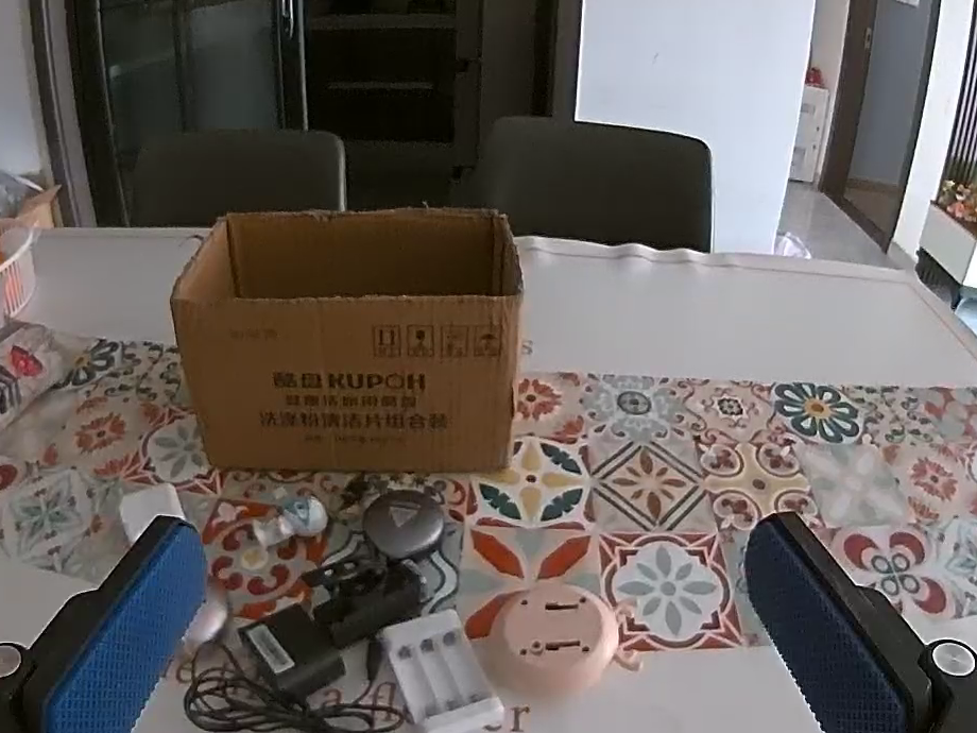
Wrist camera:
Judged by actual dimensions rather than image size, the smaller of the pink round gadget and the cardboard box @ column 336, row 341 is the pink round gadget.
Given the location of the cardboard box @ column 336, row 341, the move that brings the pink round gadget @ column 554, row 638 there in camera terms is 5.2 inches left, 6.4 inches up and 3.5 inches forward.
